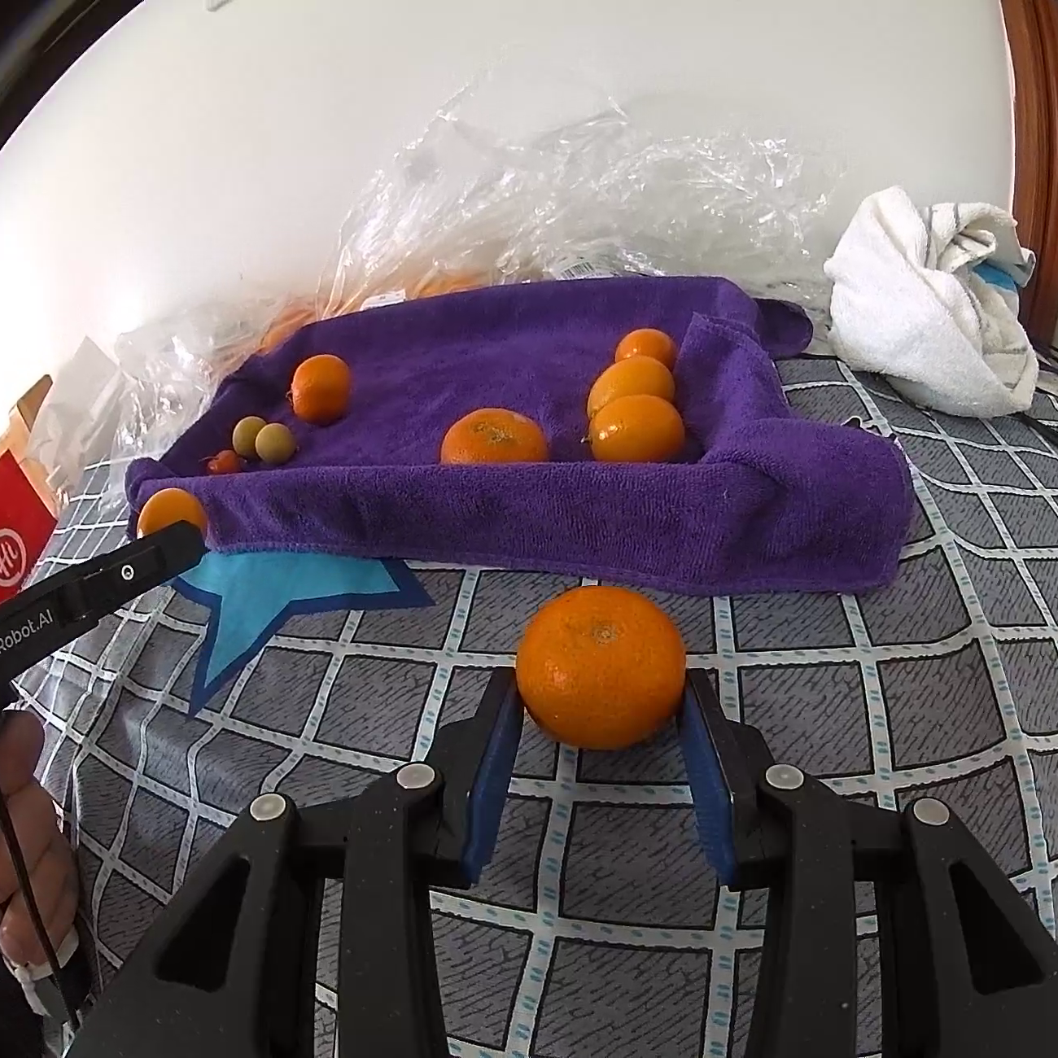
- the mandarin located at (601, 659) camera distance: 0.104 m
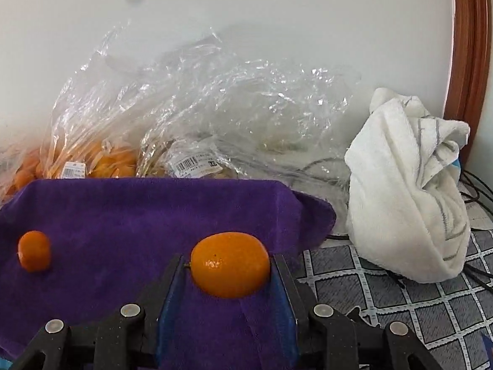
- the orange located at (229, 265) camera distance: 0.102 m
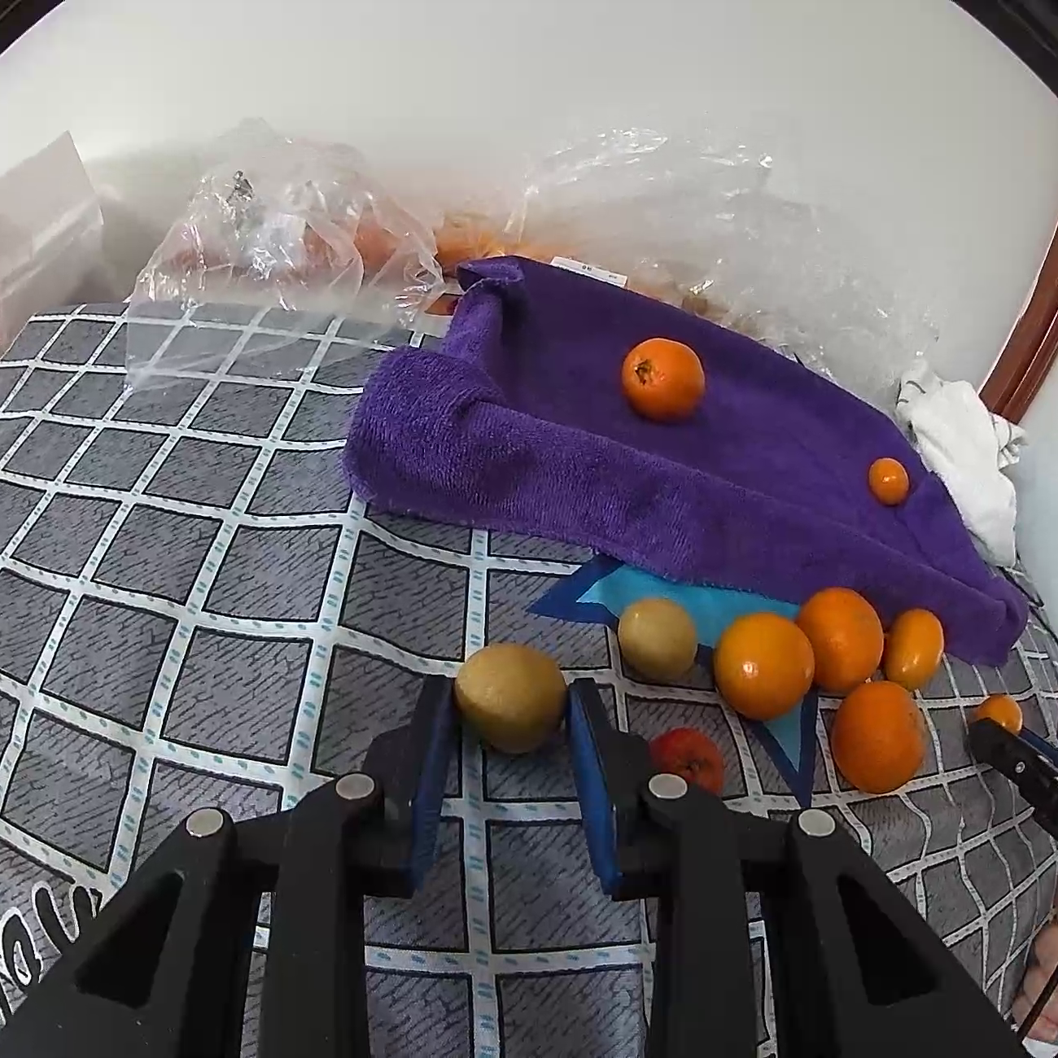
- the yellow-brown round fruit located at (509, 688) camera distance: 0.107 m
